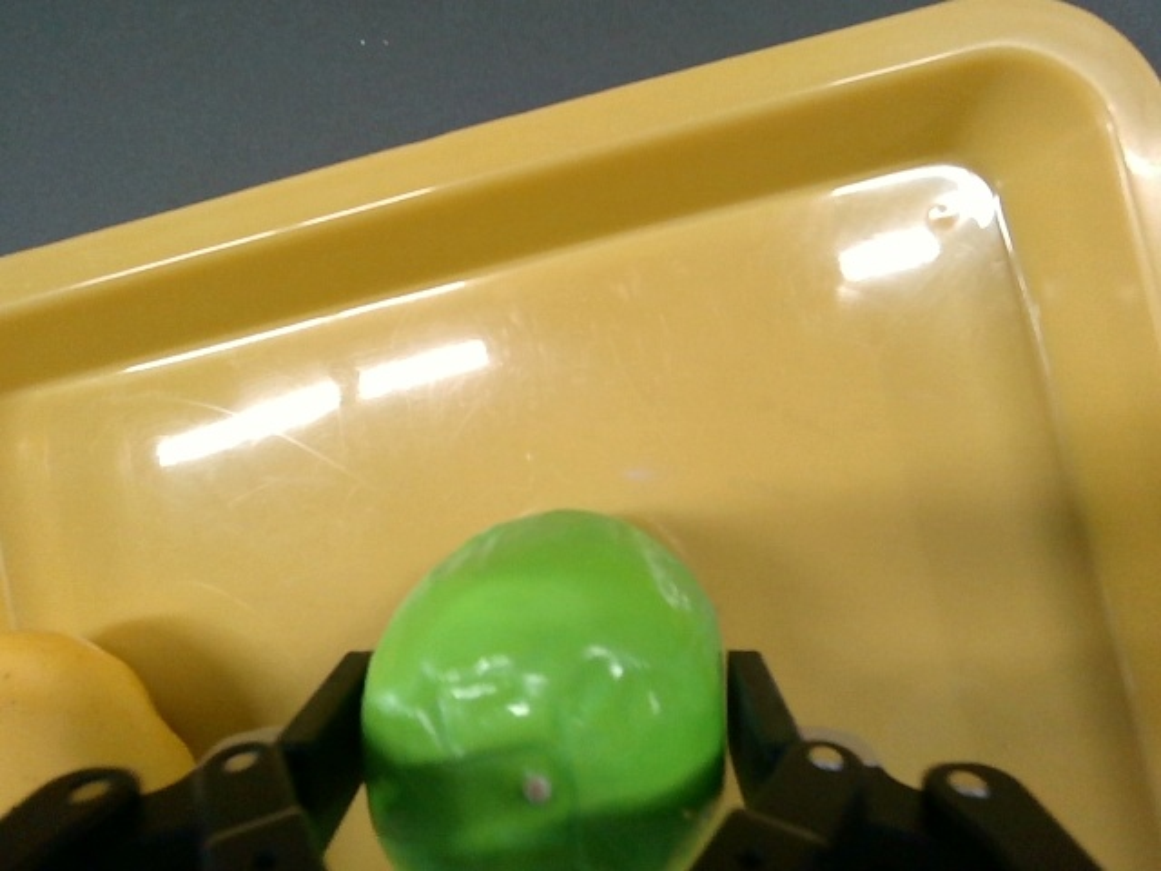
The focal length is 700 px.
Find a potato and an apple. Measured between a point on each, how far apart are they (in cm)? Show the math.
Potato: at (62, 717), depth ≈ 14.6 cm
Apple: at (545, 663), depth ≈ 11.8 cm
Offset across the image ≈ 10.5 cm
Depth offset = 14.6 − 11.8 = 2.8 cm
Straight-line distance = √(offset across the image² + depth offset²) = √(10.5² + 2.8²) = 10.9 cm
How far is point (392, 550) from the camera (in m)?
0.19
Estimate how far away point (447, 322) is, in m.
0.19
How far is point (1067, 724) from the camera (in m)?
0.17
